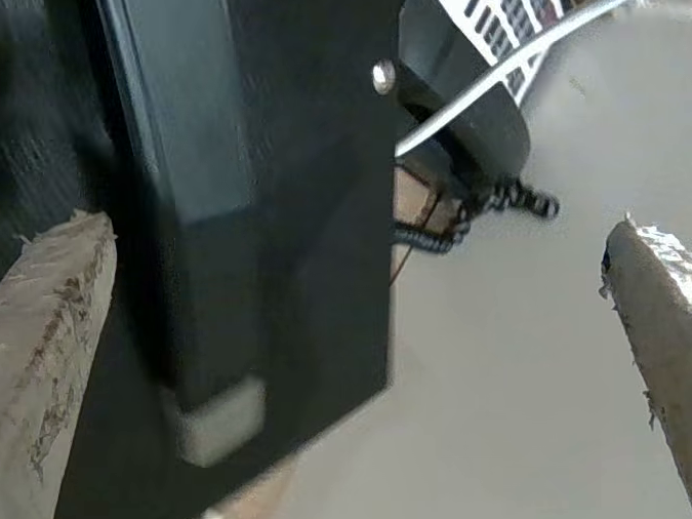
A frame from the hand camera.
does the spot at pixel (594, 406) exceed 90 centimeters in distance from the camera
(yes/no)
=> No.
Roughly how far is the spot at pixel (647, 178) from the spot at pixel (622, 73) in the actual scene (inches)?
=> 3 inches.
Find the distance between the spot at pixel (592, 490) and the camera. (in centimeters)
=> 40 centimeters.
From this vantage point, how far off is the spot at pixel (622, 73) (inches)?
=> 18 inches.
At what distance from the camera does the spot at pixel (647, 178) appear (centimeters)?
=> 43 centimeters.
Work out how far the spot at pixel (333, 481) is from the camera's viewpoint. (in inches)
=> 19 inches.
